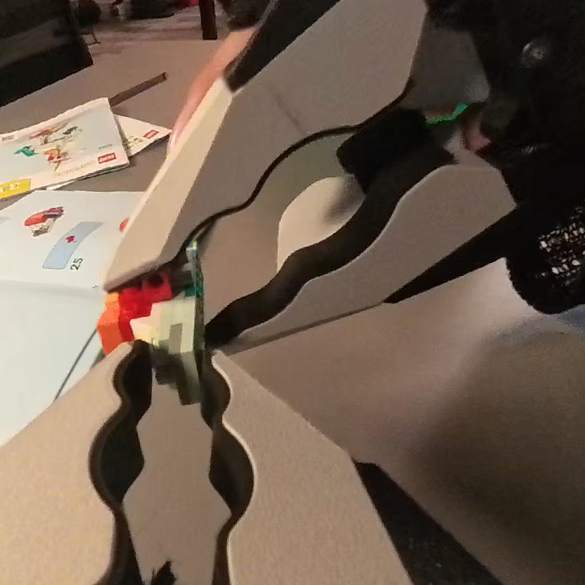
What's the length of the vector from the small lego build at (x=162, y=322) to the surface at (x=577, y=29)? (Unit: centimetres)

About 11.0 centimetres

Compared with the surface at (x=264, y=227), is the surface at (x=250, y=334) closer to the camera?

Yes

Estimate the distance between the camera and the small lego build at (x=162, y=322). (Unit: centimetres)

About 14.7 centimetres

